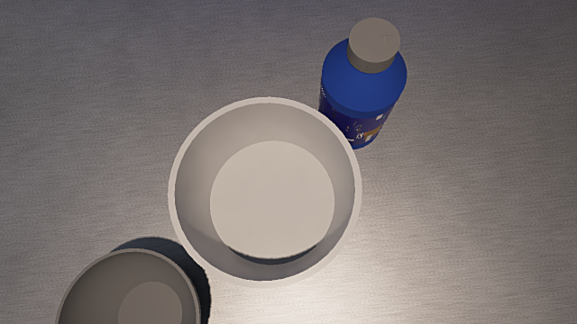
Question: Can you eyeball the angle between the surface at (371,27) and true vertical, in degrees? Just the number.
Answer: 90

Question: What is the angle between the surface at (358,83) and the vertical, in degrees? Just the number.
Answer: 32

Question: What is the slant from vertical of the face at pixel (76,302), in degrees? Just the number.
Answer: 19

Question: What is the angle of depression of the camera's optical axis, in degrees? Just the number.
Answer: 75

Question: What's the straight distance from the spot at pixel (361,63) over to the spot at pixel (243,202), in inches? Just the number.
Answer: 6

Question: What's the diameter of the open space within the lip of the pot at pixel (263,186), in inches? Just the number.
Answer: 5

